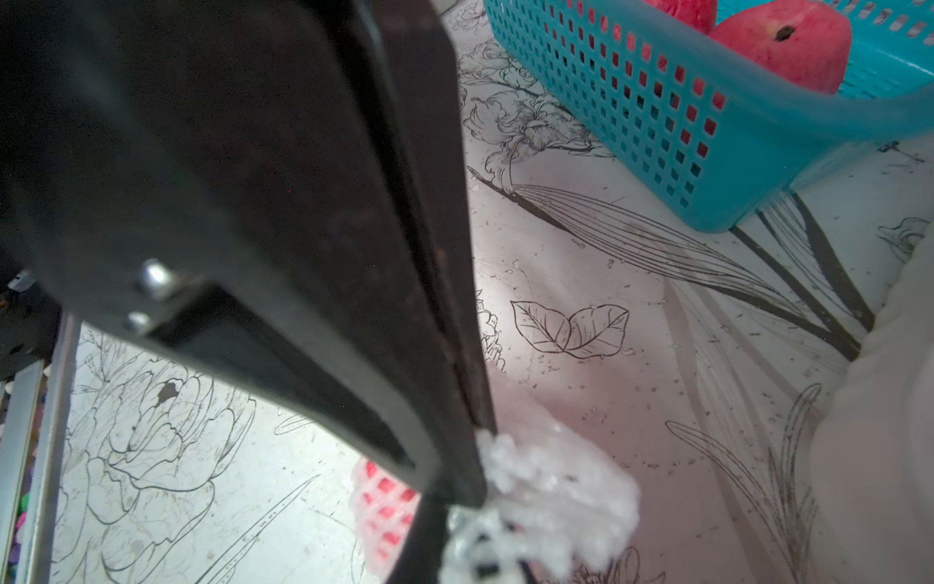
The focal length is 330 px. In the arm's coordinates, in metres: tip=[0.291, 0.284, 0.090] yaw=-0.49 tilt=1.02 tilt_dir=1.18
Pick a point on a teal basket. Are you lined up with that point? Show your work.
Teal basket: at (721, 135)
Going straight down, the gripper lands at: (487, 485)
Error right in the picture ≈ 0.111 m
Error up in the picture ≈ 0.118 m
Picture right, in the arm's axes = (cos(yaw), sin(yaw)) = (cos(-0.49), sin(-0.49)) = (0.882, -0.471)
Picture up, in the arm's axes = (-sin(yaw), cos(yaw)) = (0.471, 0.882)
Move = error right · picture right + error up · picture up = 0.111 · (0.882, -0.471) + 0.118 · (0.471, 0.882) = (0.153, 0.052) m
Goal = tip + move = (0.291, 0.284) + (0.153, 0.052) = (0.444, 0.336) m
Length of the move = √(0.153² + 0.052²) = 0.162 m
Lined up (within 0.02 m)? 0.162 ≥ 0.02, so no
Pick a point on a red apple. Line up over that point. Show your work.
Red apple: at (793, 37)
Going straight down, the gripper lands at: (487, 485)
Error right in the picture ≈ 0.163 m
Error up in the picture ≈ 0.174 m
Picture right, in the arm's axes = (cos(yaw), sin(yaw)) = (cos(-0.49), sin(-0.49)) = (0.882, -0.471)
Picture up, in the arm's axes = (-sin(yaw), cos(yaw)) = (0.471, 0.882)
Move = error right · picture right + error up · picture up = 0.163 · (0.882, -0.471) + 0.174 · (0.471, 0.882) = (0.226, 0.077) m
Goal = tip + move = (0.291, 0.284) + (0.226, 0.077) = (0.517, 0.361) m
Length of the move = √(0.226² + 0.077²) = 0.239 m
Lined up before the move (within 0.02 m)? 0.239 ≥ 0.02, so no
